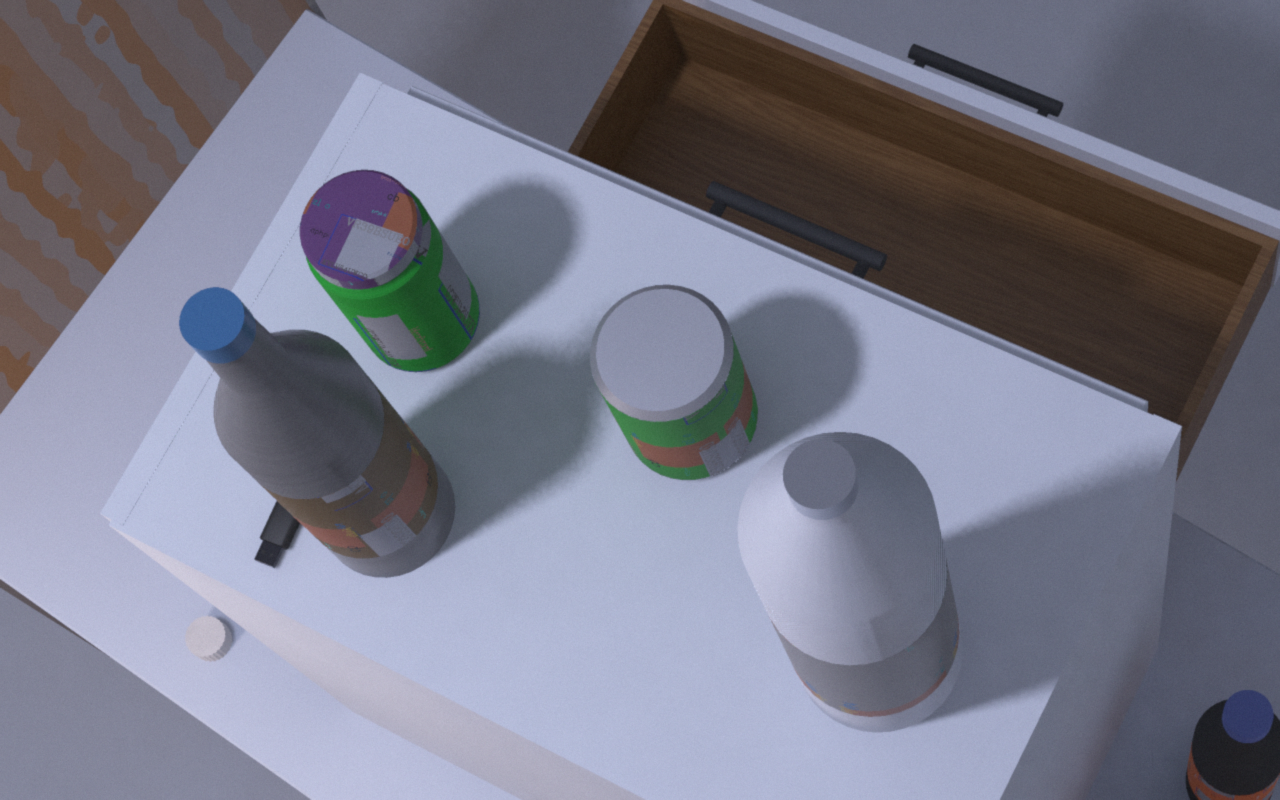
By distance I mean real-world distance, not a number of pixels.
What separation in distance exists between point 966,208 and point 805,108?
142 mm

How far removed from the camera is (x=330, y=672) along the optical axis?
5.313 ft

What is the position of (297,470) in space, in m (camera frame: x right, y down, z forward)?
(-0.164, 0.034, 1.204)

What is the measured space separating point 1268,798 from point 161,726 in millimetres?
1474

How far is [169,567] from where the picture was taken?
148.3 centimetres

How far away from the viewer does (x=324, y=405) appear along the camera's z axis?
1190 mm

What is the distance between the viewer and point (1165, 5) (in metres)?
2.908

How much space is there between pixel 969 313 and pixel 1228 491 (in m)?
1.044

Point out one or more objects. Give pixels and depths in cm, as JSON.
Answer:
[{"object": "bottle", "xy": [1235, 750], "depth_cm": 158.9}]

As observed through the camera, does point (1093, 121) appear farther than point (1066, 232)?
Yes

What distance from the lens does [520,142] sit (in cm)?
147.4

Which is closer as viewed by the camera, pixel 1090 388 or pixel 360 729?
pixel 1090 388

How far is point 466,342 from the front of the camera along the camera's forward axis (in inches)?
55.41

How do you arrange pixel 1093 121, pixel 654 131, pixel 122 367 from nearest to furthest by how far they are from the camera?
pixel 654 131, pixel 122 367, pixel 1093 121

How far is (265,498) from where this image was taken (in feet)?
4.620

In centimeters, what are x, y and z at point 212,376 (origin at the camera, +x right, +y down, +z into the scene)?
(-24.4, -1.3, 143.8)

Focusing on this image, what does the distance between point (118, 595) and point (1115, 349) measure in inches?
30.91

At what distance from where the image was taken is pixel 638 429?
129.3 centimetres
